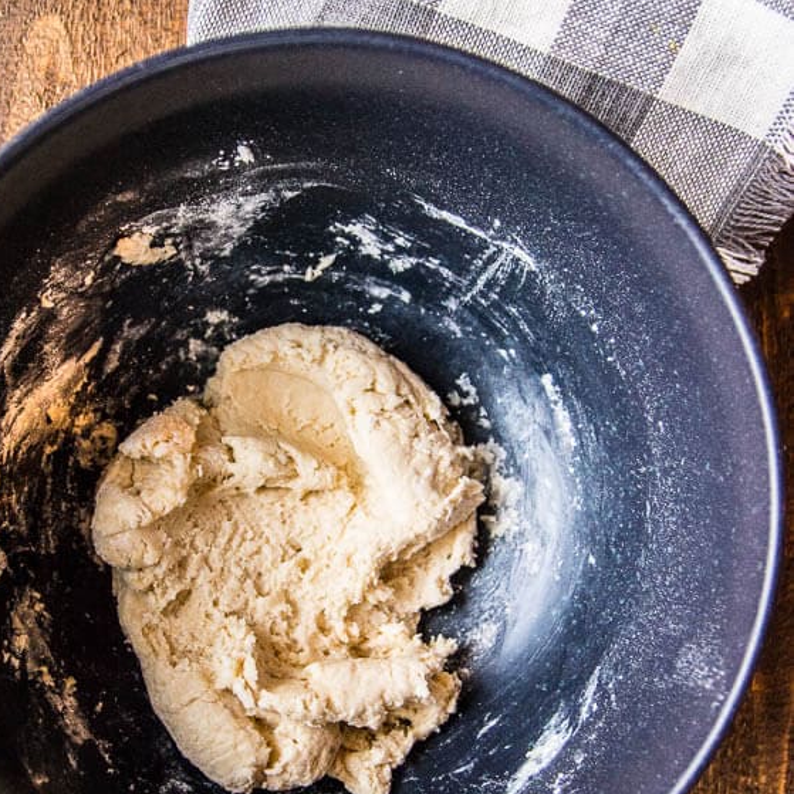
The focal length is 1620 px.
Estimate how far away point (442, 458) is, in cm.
49.0
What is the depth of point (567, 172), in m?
0.430
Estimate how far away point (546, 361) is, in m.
0.484
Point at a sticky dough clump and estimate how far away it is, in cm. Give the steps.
Position in the image: (294, 560)
Endpoints: (286, 787), (298, 324)
Size in the image = √((298 - 286)² + (787 - 324)²) = 463 px
True size ≈ 14.1 cm
Depth = focal length × true size / size in the image = 1620 × 14.1 / 463 = 49.3 cm
